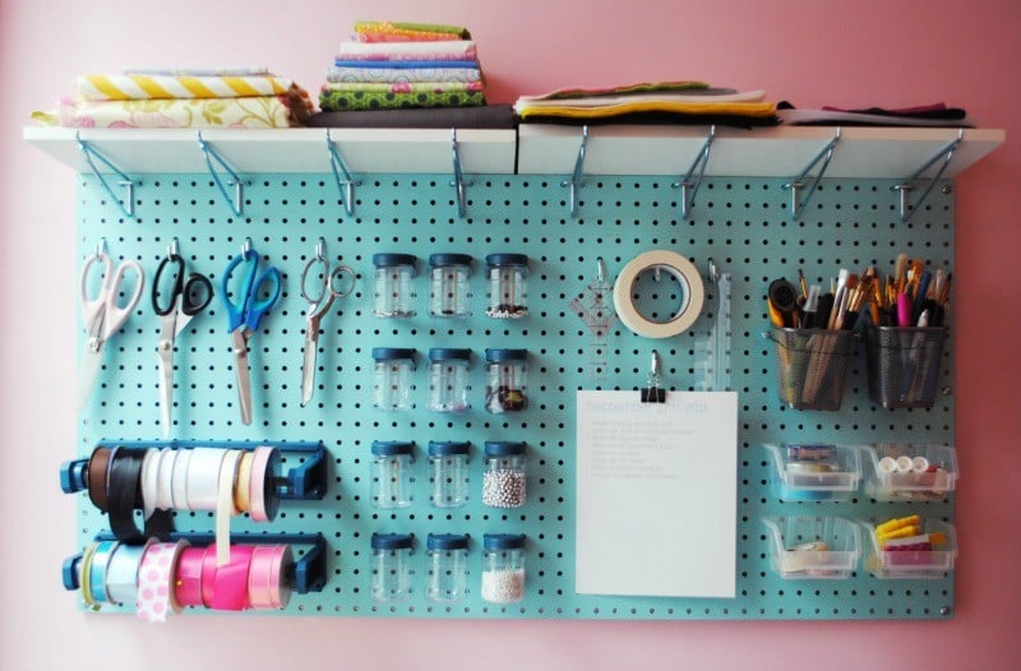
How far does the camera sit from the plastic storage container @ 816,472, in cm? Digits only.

107.2

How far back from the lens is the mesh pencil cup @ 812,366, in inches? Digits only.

41.4

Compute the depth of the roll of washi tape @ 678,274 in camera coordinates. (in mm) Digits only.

1118

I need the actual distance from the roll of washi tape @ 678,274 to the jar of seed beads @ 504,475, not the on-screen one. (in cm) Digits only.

36.2

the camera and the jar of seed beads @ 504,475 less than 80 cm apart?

no

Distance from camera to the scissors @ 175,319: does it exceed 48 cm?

yes

